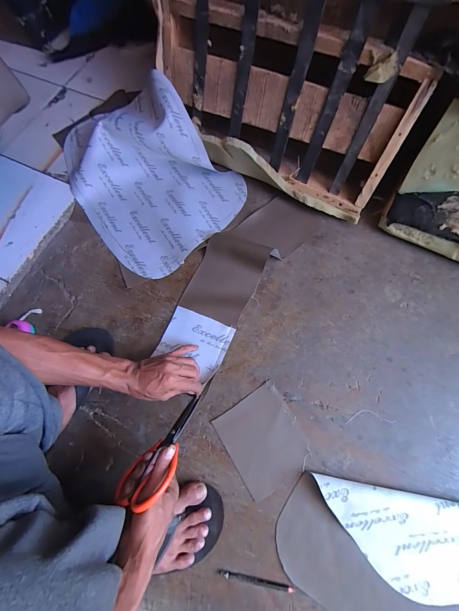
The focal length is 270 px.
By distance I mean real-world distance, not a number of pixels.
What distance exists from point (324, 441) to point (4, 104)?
821mm

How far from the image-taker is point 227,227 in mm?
663

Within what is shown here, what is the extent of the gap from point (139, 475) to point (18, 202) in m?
0.731

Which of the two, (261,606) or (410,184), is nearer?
(261,606)

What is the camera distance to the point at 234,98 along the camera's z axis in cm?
59.4

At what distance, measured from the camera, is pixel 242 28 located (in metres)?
0.512

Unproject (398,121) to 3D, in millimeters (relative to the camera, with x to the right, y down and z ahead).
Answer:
(322, -350, 514)

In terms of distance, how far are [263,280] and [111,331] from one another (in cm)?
35.7

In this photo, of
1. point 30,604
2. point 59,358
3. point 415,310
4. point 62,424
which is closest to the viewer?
point 30,604

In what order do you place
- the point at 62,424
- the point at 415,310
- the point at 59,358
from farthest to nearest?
the point at 415,310
the point at 62,424
the point at 59,358

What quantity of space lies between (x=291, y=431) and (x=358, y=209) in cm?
50.1

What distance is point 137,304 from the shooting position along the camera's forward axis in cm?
61.4

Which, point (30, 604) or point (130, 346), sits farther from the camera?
point (130, 346)

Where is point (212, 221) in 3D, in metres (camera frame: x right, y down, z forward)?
(-0.042, -0.206, 0.666)

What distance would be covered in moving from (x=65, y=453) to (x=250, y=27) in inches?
34.80

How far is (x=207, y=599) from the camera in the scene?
0.439m

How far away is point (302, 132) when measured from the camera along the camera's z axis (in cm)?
57.9

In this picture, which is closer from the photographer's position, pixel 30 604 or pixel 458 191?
pixel 30 604

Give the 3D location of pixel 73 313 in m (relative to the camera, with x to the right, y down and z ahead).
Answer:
(-0.355, 0.019, 0.615)

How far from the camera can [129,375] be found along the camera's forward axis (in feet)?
1.526

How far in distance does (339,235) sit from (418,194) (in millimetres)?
165

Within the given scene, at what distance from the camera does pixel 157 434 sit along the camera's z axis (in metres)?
0.522

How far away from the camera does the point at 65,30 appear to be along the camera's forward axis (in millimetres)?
827
